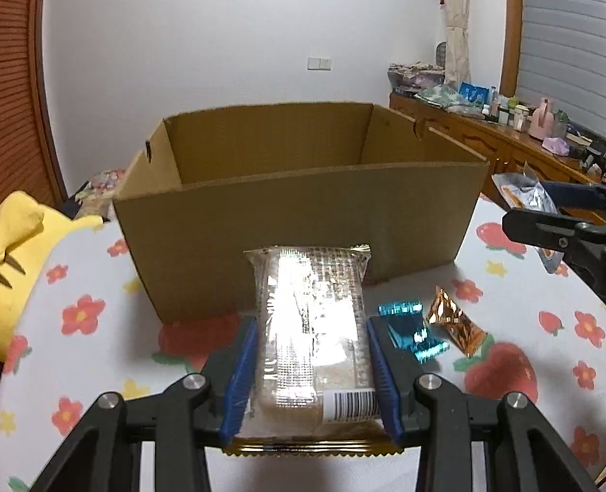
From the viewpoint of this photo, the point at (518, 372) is 7.3 in away.
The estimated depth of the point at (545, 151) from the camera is 38.4 in.
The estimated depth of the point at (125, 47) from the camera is 52.7 in.
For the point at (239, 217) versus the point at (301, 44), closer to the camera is the point at (239, 217).
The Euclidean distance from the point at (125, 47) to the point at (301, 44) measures 46.0 in.
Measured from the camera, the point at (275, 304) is 4.5 in away.
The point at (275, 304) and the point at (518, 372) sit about 8.6 in from each other.
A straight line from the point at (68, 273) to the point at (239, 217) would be 10.1 in long.
